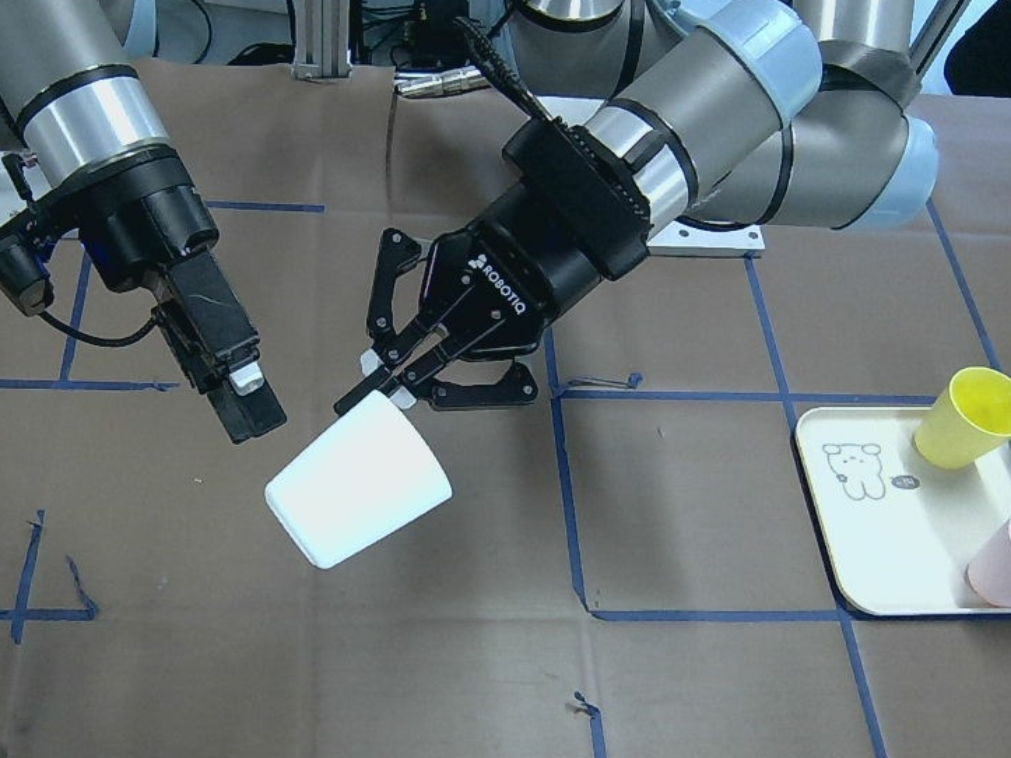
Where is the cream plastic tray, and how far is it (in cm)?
(901, 533), 92.0 cm
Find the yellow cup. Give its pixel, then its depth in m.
(978, 411), 0.937 m
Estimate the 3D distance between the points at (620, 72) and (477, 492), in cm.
43.9
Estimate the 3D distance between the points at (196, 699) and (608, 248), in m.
0.528
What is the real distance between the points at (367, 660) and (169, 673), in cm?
16.7
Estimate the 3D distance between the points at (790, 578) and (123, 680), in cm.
60.3
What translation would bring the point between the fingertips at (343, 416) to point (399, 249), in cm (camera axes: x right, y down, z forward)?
3.1, -9.2, -0.7
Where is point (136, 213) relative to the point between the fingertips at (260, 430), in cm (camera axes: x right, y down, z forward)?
-6.2, -11.8, -5.2
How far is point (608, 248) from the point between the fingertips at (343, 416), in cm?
17.1
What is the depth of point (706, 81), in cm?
52.9
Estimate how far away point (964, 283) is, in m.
1.087
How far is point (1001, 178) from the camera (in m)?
1.171
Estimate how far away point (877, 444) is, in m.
0.968
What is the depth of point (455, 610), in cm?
86.3
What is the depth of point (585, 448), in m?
0.955
